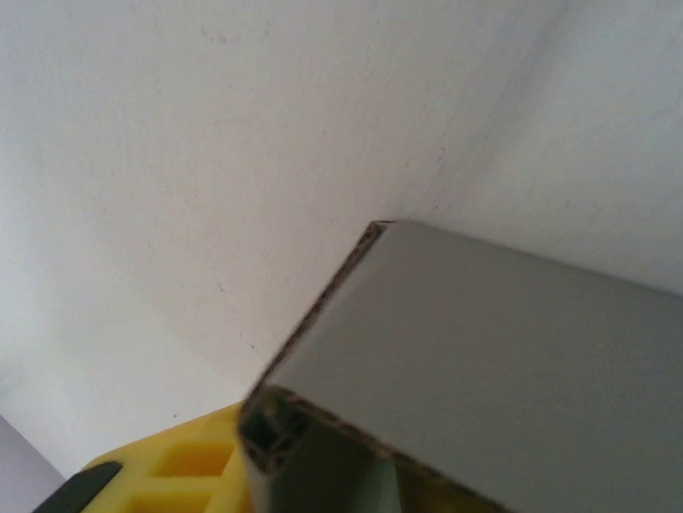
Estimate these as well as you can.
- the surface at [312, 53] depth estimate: 6.4 cm
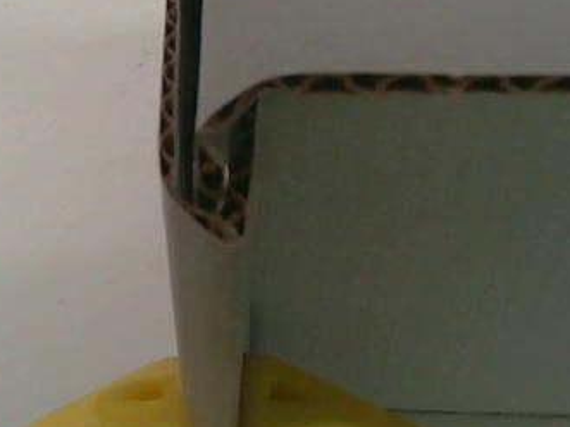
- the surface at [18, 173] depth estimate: 16.8 cm
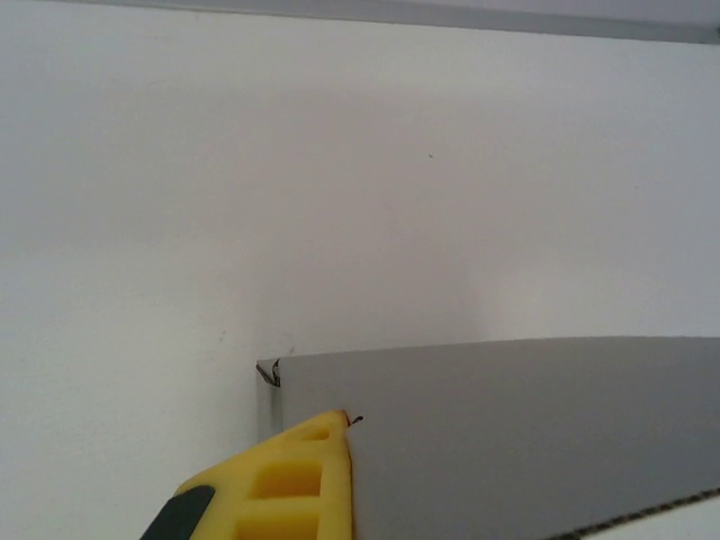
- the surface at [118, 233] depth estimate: 24.1 cm
